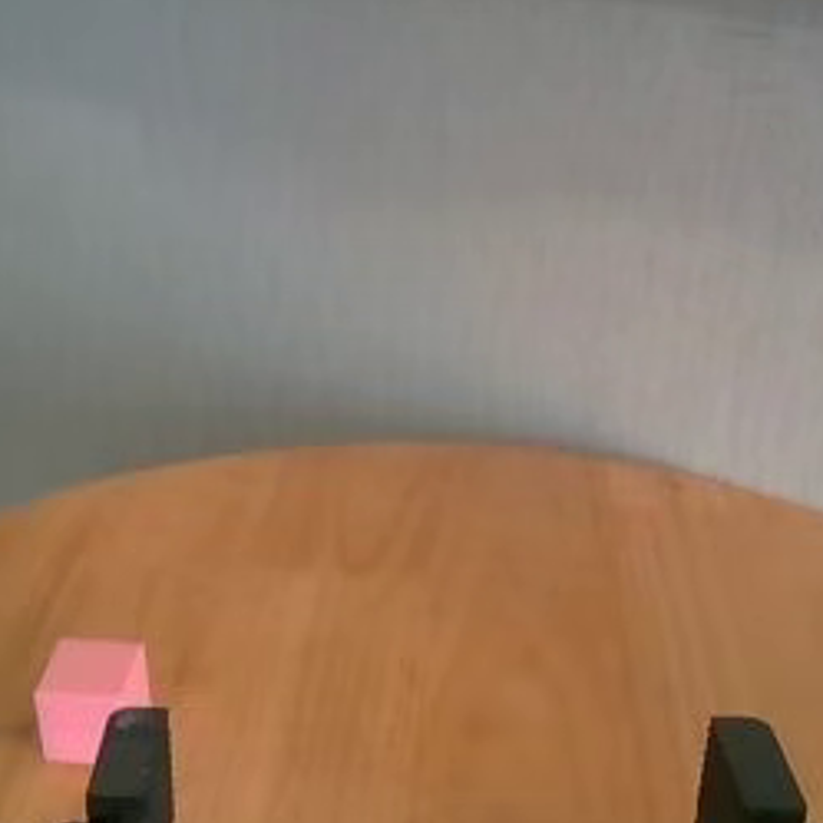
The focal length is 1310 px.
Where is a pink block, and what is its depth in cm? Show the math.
Position in the image: (94, 675)
Endpoints: (34, 700), (150, 700)
Span in the image = 150 - 34 = 116 px
Actual span: about 3.9 cm
Depth = focal length * actual span / span in the image = 1310 * 3.9 / 116 = 44.0 cm
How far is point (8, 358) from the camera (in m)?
0.89
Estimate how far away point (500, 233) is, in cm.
62.4
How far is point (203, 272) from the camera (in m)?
0.75
